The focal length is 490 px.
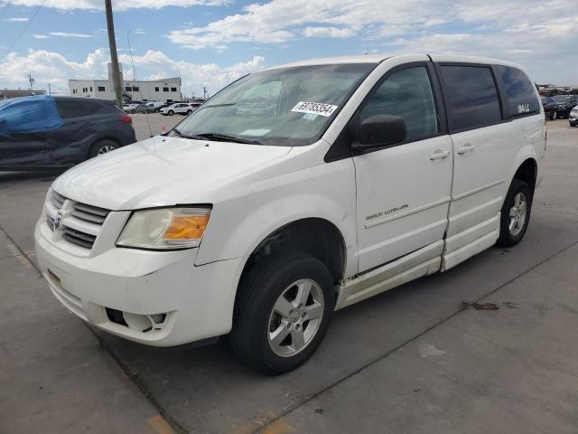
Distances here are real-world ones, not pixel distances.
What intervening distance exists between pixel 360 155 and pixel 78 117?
8040mm

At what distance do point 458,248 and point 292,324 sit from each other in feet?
5.96

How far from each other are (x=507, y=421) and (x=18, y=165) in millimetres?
9003

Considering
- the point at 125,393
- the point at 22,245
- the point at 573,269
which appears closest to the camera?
the point at 125,393

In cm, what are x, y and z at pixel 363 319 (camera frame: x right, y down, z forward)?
(54, 74, 350)

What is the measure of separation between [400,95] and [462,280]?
177cm

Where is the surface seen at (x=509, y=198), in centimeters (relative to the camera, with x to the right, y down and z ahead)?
(208, -17, 457)

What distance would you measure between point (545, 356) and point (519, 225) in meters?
2.29

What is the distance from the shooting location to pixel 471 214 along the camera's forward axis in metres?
3.99

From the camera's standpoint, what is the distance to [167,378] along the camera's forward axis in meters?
2.81

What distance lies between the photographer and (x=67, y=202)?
2729mm

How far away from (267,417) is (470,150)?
8.31ft

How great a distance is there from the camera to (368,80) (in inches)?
123

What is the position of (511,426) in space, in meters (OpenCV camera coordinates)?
(1.09, 1.02, 2.38)

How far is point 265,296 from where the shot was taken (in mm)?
2527

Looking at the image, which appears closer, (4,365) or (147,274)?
(147,274)

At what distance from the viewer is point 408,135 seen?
3355 mm

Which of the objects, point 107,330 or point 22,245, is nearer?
point 107,330

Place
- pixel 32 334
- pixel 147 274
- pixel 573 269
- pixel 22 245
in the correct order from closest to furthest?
pixel 147 274 → pixel 32 334 → pixel 573 269 → pixel 22 245

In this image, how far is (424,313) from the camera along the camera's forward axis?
3594 mm

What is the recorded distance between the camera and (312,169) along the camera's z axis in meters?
2.73

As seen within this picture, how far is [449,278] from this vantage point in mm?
4246
